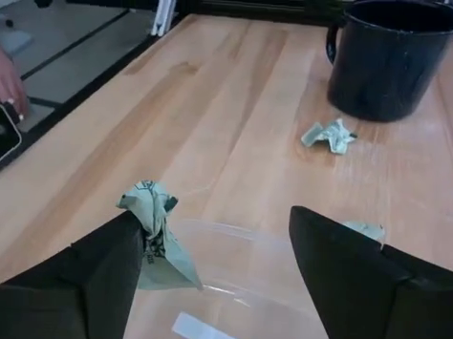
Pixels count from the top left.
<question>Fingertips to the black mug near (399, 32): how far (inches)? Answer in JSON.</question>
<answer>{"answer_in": 9.5}</answer>
